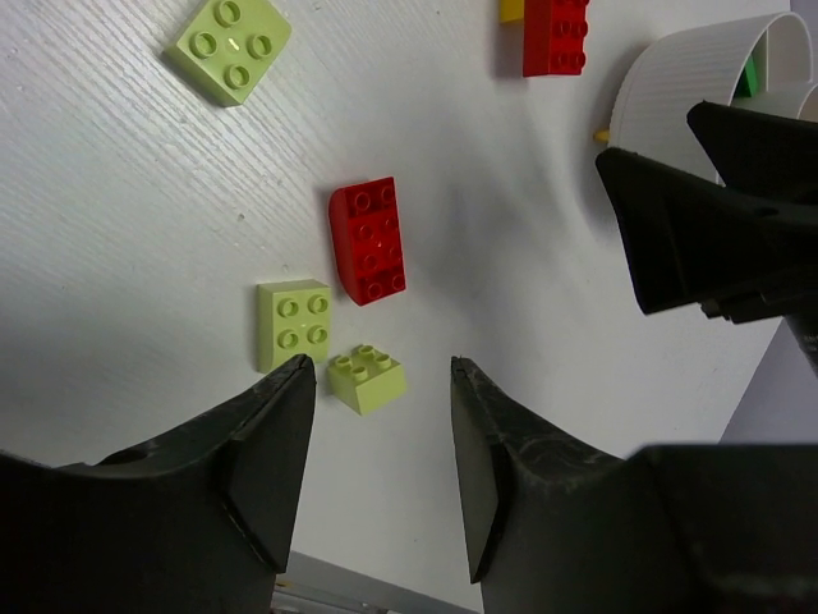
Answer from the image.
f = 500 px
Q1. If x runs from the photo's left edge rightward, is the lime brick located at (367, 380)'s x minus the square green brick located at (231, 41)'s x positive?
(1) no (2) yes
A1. 2

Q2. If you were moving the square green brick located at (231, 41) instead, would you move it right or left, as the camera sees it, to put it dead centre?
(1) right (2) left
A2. 1

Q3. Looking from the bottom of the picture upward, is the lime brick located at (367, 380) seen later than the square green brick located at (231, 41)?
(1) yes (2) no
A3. 2

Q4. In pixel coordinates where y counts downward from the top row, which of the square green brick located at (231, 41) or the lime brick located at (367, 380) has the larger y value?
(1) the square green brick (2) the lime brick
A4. 2

